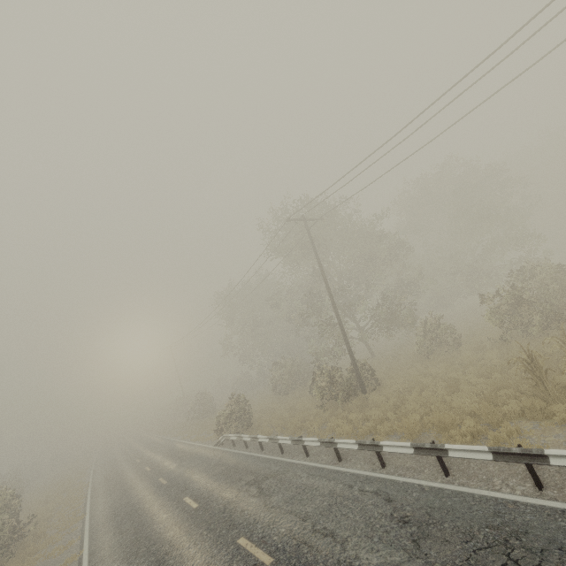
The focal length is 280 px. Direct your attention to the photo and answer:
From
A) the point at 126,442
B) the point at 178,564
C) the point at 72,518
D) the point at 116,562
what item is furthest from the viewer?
the point at 126,442

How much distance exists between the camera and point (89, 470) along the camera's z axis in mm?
32344

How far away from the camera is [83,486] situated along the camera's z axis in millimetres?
24547

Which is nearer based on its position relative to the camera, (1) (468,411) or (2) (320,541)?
(2) (320,541)

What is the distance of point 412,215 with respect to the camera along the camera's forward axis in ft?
109

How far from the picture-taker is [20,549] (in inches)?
547

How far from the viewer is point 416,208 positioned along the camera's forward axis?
31.8 m

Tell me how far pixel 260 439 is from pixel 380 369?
37.7 feet

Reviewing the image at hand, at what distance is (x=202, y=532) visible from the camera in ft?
29.1

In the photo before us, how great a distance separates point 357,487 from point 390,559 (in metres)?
2.81

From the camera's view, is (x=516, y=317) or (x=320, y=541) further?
(x=516, y=317)

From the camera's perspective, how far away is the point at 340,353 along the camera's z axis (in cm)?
2291

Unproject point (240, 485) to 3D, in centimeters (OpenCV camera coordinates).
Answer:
(-169, 802, 1118)

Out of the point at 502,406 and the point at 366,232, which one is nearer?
the point at 502,406

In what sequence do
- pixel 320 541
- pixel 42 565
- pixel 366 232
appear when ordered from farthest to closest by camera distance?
1. pixel 366 232
2. pixel 42 565
3. pixel 320 541

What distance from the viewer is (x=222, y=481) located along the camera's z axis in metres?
12.4

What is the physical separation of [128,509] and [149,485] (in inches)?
101

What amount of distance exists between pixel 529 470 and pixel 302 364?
1021 inches
